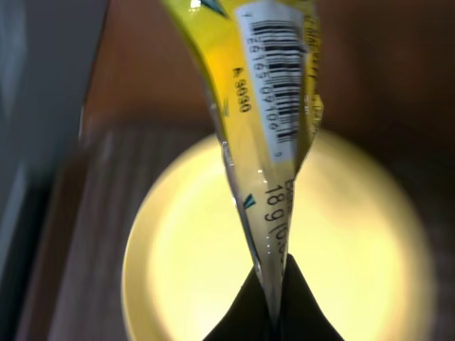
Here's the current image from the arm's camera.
Prompt: Compute the distance along the gripper's forward axis from the finger tips to the yellow plate located at column 356, row 244.
Response: 88 mm

Prompt: For alignment with the yellow plate located at column 356, row 244, is a left correction of the hand required? (Y/N)
Response: N

